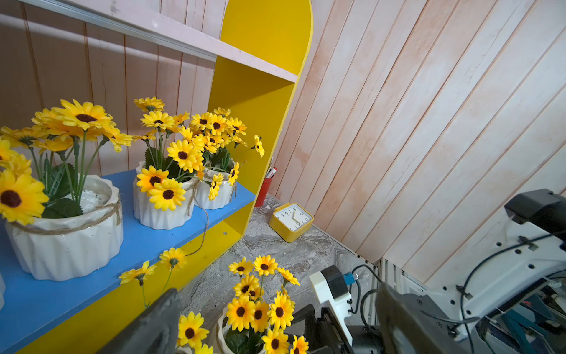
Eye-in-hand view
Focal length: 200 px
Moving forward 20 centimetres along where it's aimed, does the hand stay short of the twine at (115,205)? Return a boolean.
false
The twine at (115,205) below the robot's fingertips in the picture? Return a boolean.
false
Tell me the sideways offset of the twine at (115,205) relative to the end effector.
left by 19 centimetres
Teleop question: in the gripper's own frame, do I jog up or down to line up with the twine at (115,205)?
down
